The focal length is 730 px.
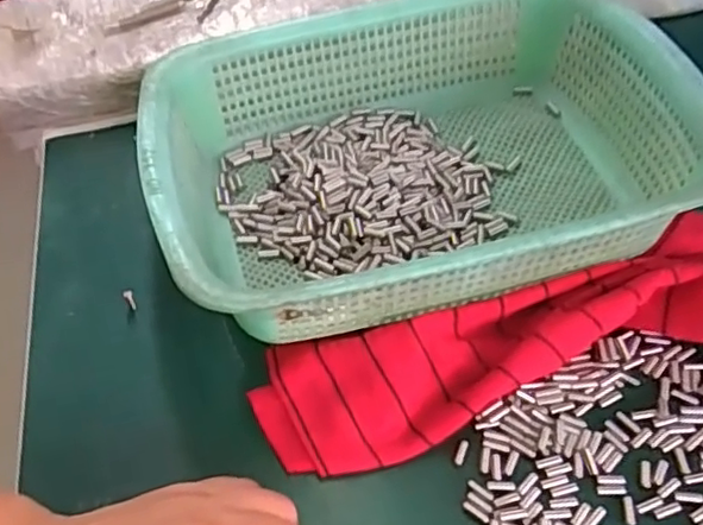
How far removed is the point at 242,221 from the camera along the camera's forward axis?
445mm

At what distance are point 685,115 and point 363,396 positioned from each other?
0.760ft

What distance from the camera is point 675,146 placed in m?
0.41

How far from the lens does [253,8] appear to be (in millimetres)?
540

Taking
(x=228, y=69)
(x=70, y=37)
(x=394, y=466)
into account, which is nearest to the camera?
(x=394, y=466)

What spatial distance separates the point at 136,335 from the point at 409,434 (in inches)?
6.69

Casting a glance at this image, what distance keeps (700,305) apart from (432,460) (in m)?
0.16

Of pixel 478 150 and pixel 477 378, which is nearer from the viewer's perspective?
pixel 477 378

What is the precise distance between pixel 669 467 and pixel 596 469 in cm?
3.4

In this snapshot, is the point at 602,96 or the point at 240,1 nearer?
the point at 602,96

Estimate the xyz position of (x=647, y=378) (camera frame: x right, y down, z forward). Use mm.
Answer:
(155, 61, 386)

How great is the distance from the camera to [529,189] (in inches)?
18.34

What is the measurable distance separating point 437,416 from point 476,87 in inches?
10.04

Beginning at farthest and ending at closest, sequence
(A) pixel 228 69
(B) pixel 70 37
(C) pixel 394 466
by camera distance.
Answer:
(B) pixel 70 37 > (A) pixel 228 69 > (C) pixel 394 466

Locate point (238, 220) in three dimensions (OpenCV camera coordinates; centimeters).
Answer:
(-6.9, -2.6, 44.6)

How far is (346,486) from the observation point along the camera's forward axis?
358 mm

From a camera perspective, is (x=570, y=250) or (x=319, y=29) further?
(x=319, y=29)

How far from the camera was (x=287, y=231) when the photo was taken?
0.43 m

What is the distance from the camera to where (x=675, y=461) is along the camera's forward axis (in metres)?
0.36

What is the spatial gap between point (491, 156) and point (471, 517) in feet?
0.78

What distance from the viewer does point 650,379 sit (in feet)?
1.26

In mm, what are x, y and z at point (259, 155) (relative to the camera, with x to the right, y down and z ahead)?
(-61, -71, 484)

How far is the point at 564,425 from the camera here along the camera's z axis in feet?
1.21
